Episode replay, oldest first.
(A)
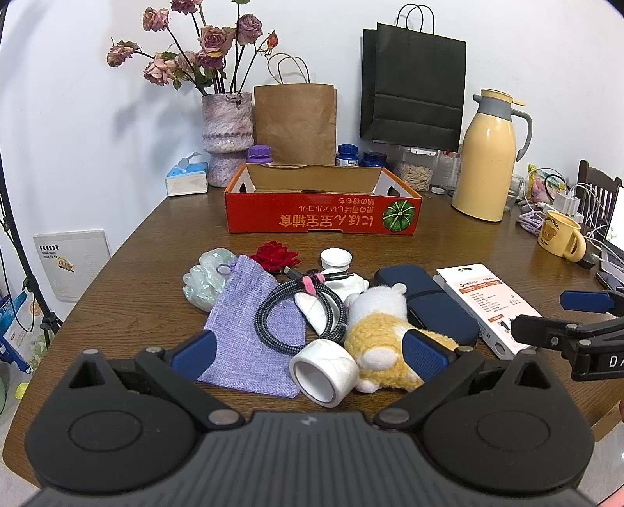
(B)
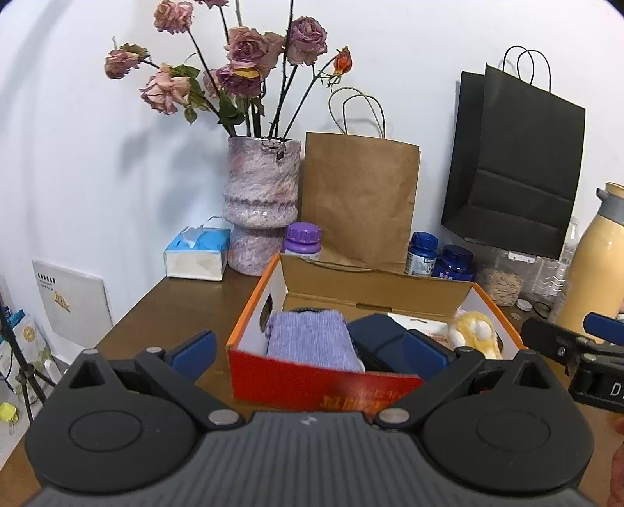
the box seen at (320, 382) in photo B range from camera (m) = 0.233
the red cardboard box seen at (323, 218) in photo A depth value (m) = 0.465
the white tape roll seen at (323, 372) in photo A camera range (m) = 0.189
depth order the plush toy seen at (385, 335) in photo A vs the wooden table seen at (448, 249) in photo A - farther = wooden table
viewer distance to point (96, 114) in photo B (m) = 0.514
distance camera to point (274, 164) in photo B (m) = 0.430
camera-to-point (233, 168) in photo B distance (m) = 0.439
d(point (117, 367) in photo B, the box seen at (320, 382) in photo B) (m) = 0.183
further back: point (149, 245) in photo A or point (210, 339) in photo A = point (149, 245) in photo A
